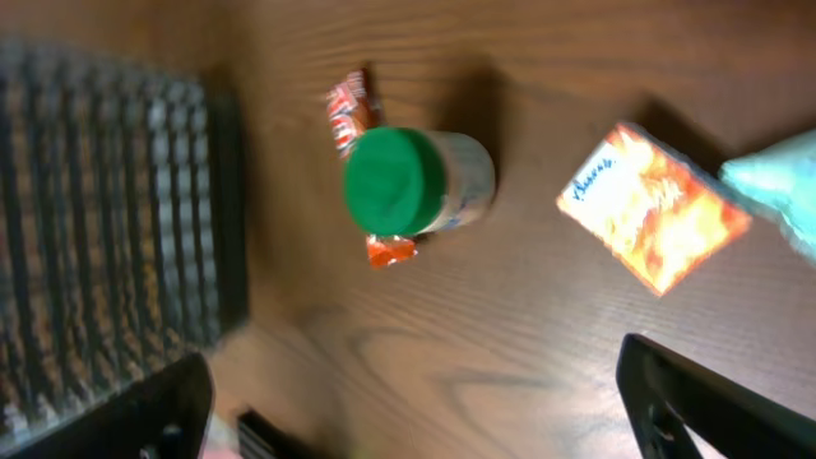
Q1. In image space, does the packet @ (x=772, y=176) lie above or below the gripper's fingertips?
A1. above

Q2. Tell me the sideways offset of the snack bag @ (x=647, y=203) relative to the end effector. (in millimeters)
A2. 116 to the right

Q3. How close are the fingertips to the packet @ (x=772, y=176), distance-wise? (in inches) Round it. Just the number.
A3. 7

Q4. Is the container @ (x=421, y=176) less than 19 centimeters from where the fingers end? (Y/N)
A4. Y

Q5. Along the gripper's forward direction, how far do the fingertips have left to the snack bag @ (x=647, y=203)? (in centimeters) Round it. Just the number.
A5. 11

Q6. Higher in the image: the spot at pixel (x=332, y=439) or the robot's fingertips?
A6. the robot's fingertips

